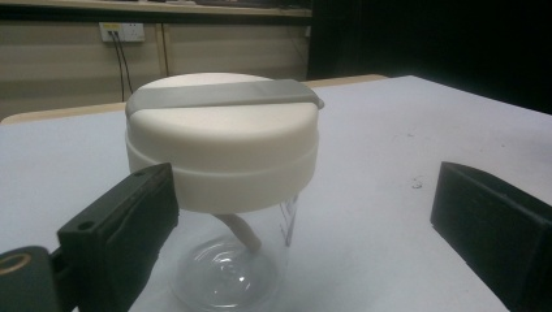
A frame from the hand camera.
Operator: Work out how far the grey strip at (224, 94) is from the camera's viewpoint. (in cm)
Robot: 11.4 centimeters
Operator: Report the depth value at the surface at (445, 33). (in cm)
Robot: 90.6 centimeters
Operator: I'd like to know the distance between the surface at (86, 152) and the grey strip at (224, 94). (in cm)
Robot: 25.4 centimeters
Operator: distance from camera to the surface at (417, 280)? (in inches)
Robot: 7.5 inches
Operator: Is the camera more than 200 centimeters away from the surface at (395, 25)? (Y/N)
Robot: N
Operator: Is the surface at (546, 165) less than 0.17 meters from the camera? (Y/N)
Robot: N
